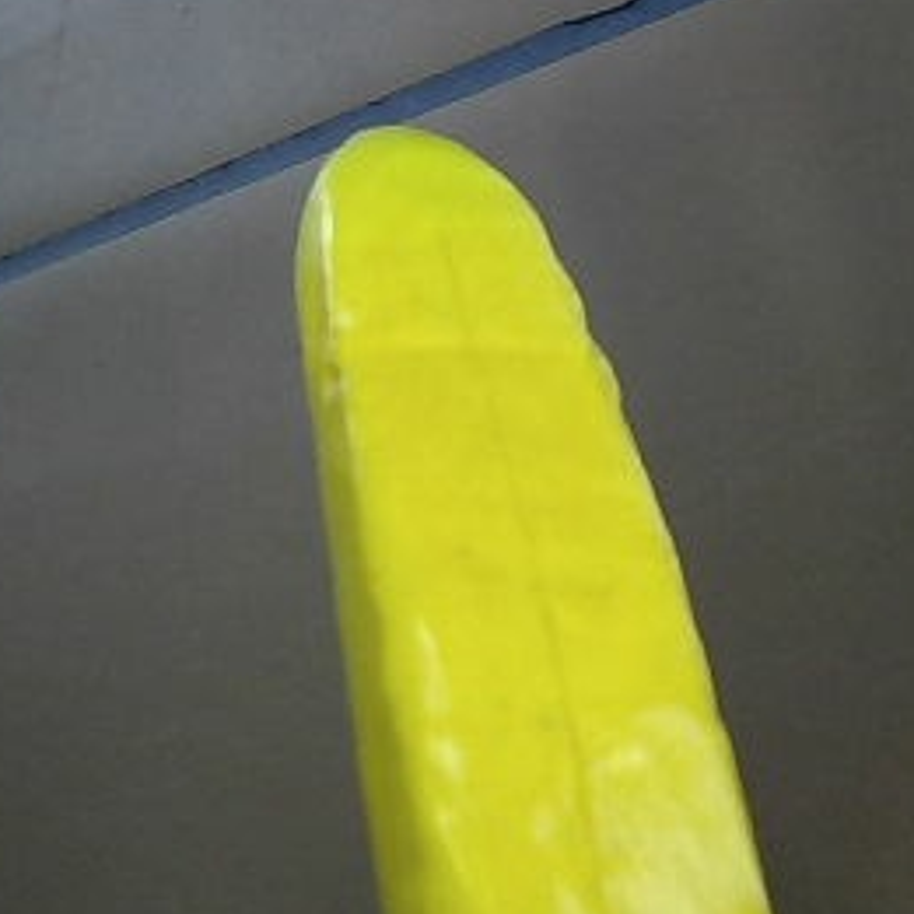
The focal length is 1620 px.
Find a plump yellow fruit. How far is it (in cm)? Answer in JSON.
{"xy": [558, 814], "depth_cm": 12.0}
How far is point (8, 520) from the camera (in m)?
0.540
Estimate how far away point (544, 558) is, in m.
0.135
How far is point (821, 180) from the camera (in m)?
0.361
